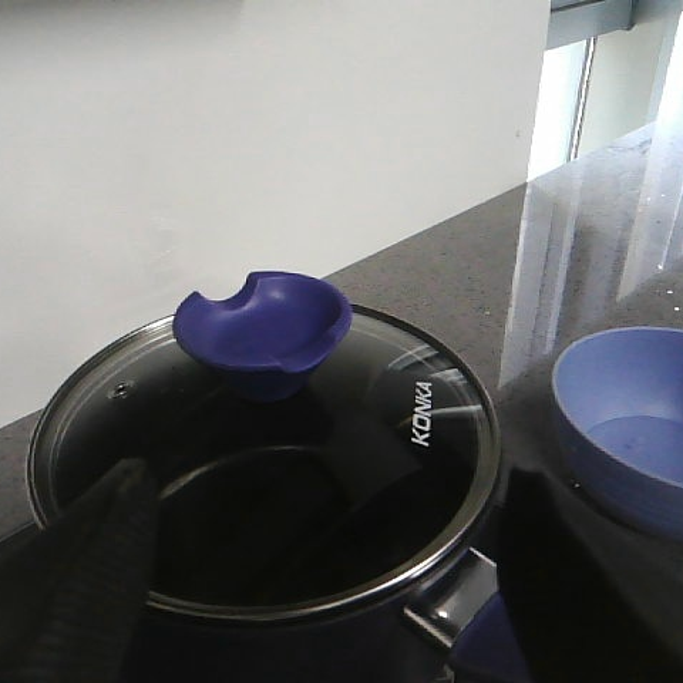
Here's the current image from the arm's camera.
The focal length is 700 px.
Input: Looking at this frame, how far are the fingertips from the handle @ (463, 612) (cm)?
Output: 11.9 cm
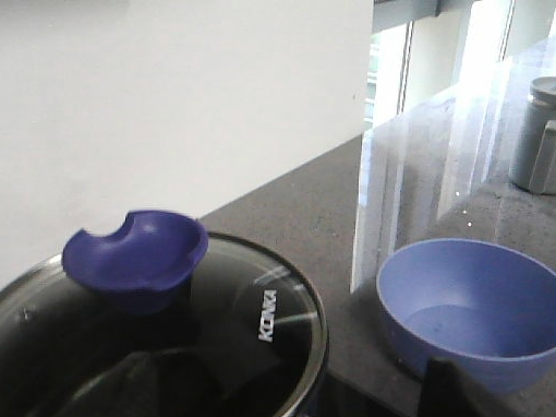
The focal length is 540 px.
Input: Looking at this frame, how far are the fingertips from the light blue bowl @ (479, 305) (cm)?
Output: 39.8 cm
